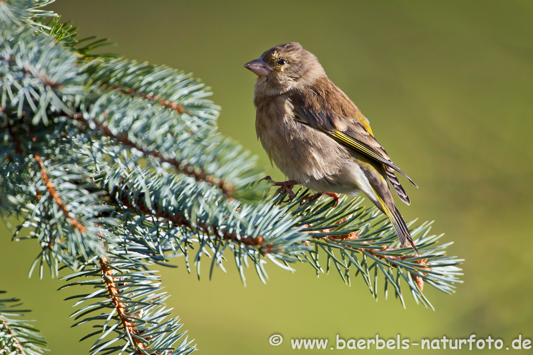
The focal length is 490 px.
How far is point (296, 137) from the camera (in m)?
0.27
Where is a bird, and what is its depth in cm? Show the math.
Pixel: (320, 133)
Edges: (257, 60), (417, 252)
Apparent size = √((417 − 257)² + (252 − 60)²) = 250 px
Actual size ≈ 14.0 cm
Depth = focal length × actual size ÷ apparent size = 490 × 14.0 ÷ 250 = 27.4 cm
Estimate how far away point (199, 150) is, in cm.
12.9
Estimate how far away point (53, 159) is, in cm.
14.4
